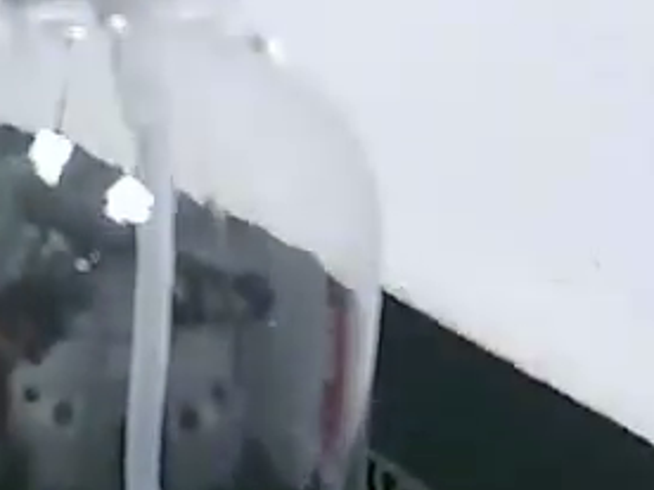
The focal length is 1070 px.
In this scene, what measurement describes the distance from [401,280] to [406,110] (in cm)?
5.2

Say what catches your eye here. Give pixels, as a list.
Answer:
- held bottle (129, 337)

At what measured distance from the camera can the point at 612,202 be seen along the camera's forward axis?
296 mm

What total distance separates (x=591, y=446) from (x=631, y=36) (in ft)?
0.34

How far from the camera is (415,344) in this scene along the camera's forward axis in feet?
0.93

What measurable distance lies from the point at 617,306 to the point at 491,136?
5.7cm

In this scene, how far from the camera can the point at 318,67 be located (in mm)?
321

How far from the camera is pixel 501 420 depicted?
0.27 meters

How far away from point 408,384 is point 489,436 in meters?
0.02

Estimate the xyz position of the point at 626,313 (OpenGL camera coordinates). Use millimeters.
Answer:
(80, -19, -303)

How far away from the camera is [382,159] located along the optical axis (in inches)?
12.65

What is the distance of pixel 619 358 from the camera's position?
30.7 centimetres

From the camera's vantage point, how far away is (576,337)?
311 millimetres

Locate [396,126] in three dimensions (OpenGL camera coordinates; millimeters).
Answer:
(20, 34, -317)

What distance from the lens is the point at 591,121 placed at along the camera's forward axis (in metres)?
0.29
